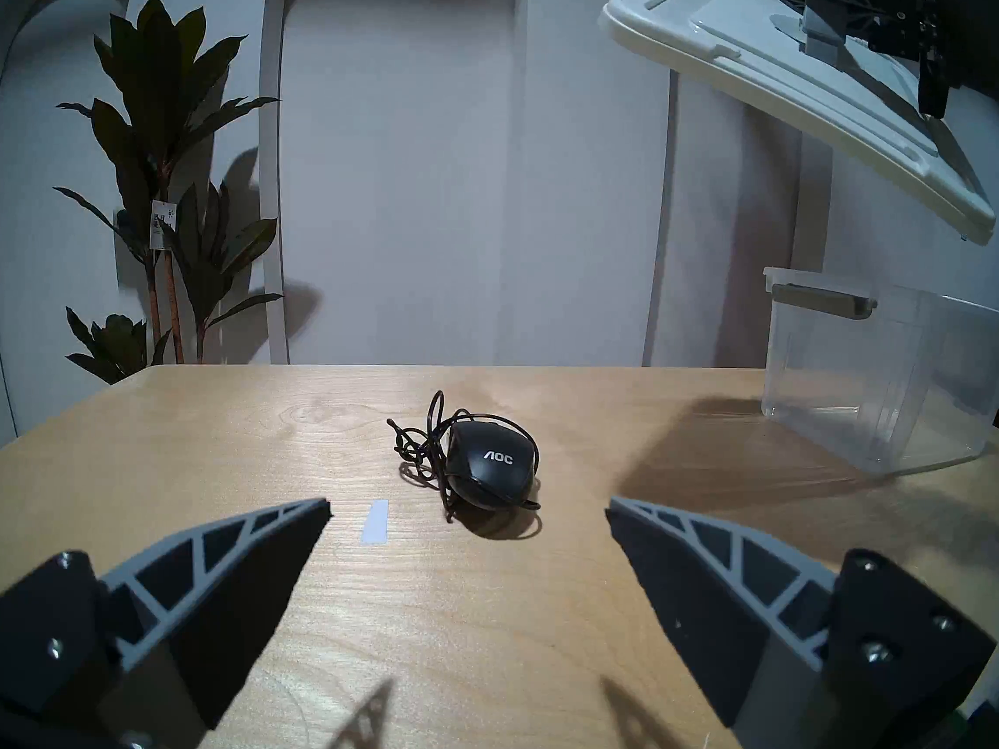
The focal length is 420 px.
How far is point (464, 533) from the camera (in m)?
0.24
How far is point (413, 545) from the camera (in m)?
0.23
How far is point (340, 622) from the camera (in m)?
0.18
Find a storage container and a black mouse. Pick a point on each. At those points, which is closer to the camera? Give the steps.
Storage container: at (887, 374), depth ≈ 29.0 cm
Black mouse: at (491, 461), depth ≈ 24.2 cm
Depths: 24.2 < 29.0
Closer to the camera: black mouse
